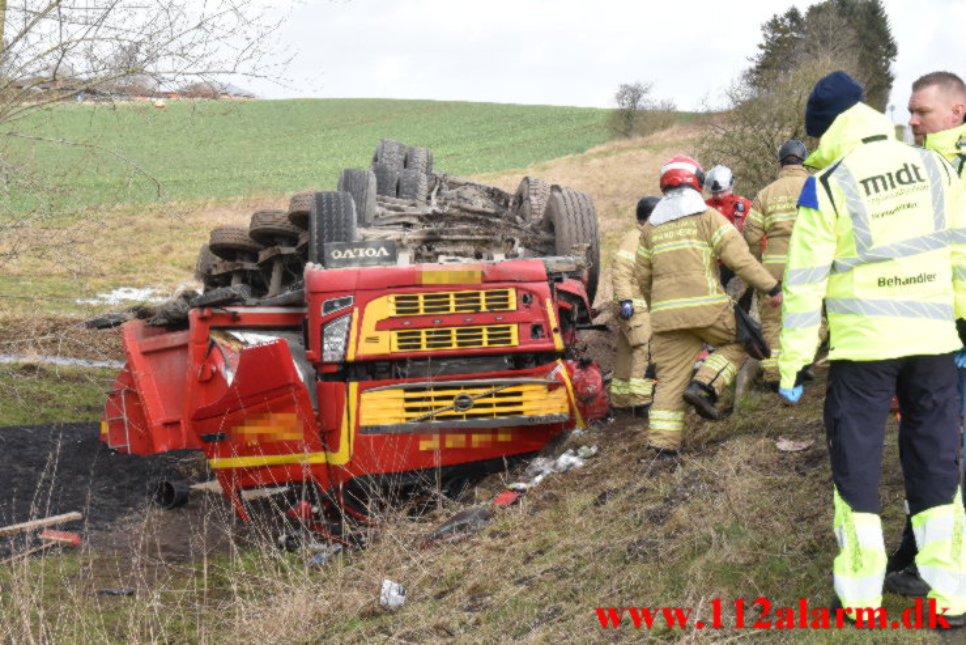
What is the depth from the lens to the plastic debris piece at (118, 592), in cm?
569.5
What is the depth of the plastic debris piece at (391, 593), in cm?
473.4
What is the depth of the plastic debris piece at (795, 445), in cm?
541.4
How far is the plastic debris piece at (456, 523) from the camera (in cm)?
580.1
